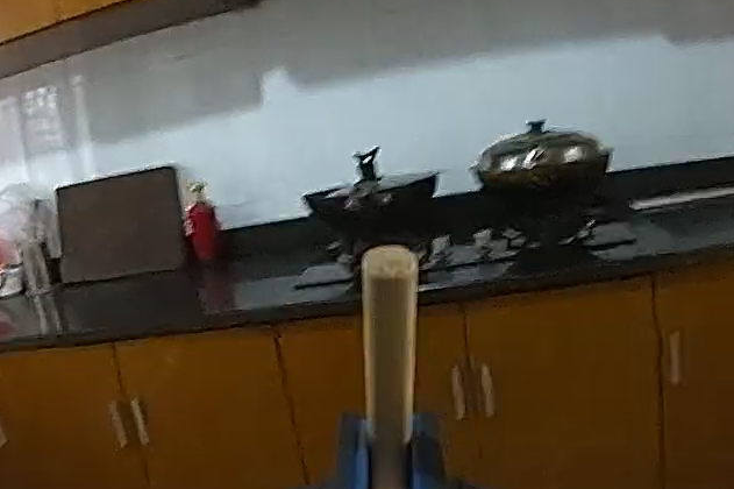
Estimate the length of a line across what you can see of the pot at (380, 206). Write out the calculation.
True size ≈ 23.1 cm
Edges: (329, 188), (431, 205)
Apparent size = √((431 − 329)² + (205 − 188)²) = 103 px
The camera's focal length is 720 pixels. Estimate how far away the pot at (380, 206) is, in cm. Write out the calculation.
Distance from the camera = focal length × true size / apparent size = 720 × 23.1 / 103 = 161.5 cm
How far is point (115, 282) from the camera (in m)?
1.913
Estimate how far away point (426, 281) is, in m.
1.401
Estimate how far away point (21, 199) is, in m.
2.011
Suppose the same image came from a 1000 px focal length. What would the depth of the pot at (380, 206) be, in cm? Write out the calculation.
Distance from the camera = focal length × true size / apparent size = 1000 × 23.1 / 103 = 224.3 cm
